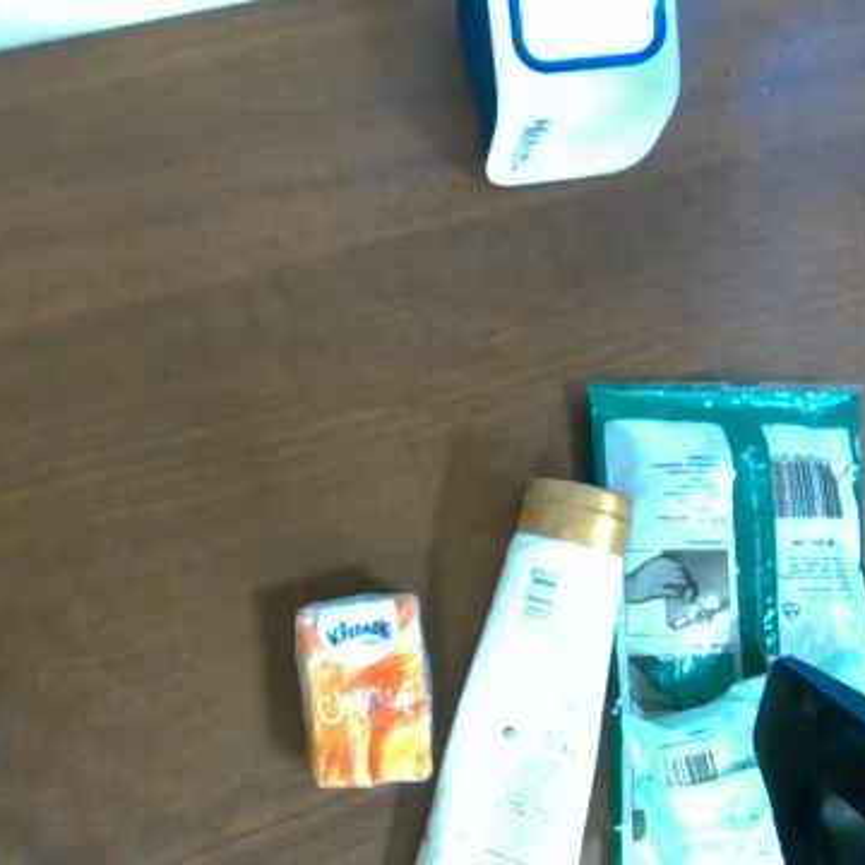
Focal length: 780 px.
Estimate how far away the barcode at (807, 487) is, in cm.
37.7
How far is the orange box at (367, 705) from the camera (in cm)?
32.5
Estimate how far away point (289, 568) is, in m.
0.366
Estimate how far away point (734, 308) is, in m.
0.411
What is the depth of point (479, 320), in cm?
39.7
